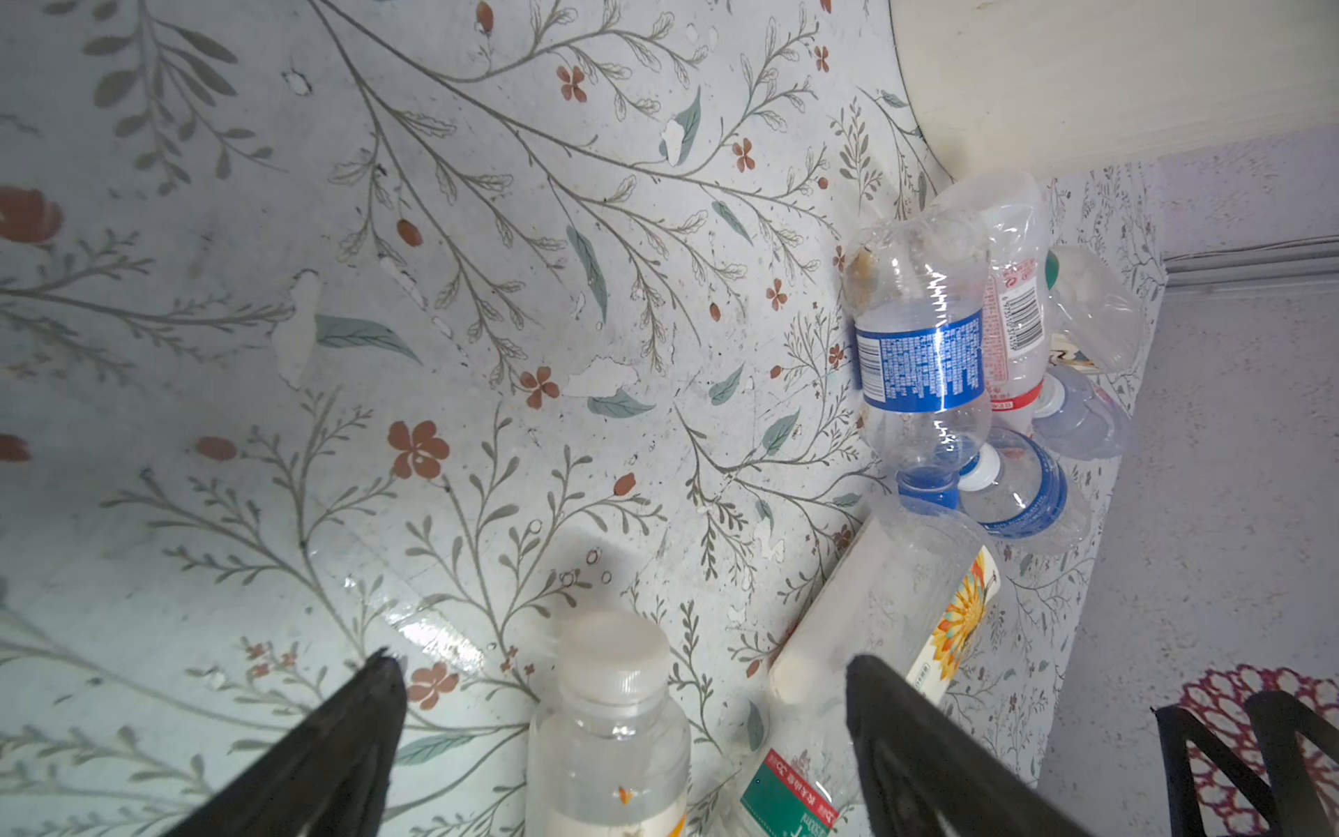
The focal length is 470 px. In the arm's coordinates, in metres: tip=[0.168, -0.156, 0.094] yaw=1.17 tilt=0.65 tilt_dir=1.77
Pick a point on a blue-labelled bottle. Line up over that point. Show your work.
Blue-labelled bottle: pixel (913, 283)
Going straight down, the gripper lands at: (492, 539)
Error right in the picture ≈ 0.203 m
Error up in the picture ≈ 0.095 m
Picture right, in the arm's axes = (cos(yaw), sin(yaw)) = (cos(1.17), sin(1.17)) = (0.390, 0.921)
Picture up, in the arm's axes = (-sin(yaw), cos(yaw)) = (-0.921, 0.390)
Move = error right × picture right + error up × picture up = 0.203 × (0.390, 0.921) + 0.095 × (-0.921, 0.390) = (-0.008, 0.224) m
Target = tip + move = (0.168, -0.156) + (-0.008, 0.224) = (0.160, 0.068) m
Distance to move = √((-0.008)² + 0.224²) = 0.224 m
Lined up already (within 0.02 m)? 0.224 ≥ 0.02, so no
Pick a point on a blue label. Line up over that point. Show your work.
Blue label: pixel (923, 373)
Going straight down, the gripper lands at: (492, 539)
Error right in the picture ≈ 0.204 m
Error up in the picture ≈ 0.053 m
Picture right, in the arm's axes = (cos(yaw), sin(yaw)) = (cos(1.17), sin(1.17)) = (0.390, 0.921)
Picture up, in the arm's axes = (-sin(yaw), cos(yaw)) = (-0.921, 0.390)
Move = error right × picture right + error up × picture up = 0.204 × (0.390, 0.921) + 0.053 × (-0.921, 0.390) = (0.031, 0.209) m
Target = tip + move = (0.168, -0.156) + (0.031, 0.209) = (0.199, 0.053) m
Distance to move = √(0.031² + 0.209²) = 0.211 m
Lined up already (within 0.02 m)? 0.211 ≥ 0.02, so no
